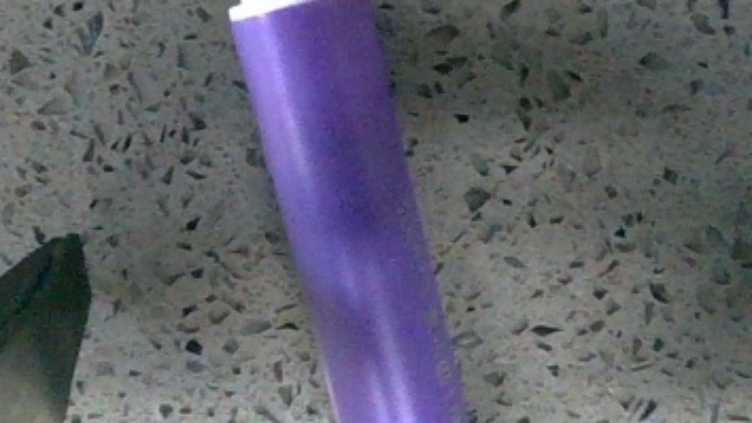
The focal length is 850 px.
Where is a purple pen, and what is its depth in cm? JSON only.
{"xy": [306, 37], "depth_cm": 8.8}
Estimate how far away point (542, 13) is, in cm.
10.1
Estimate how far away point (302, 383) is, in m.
0.11
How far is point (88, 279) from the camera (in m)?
0.10
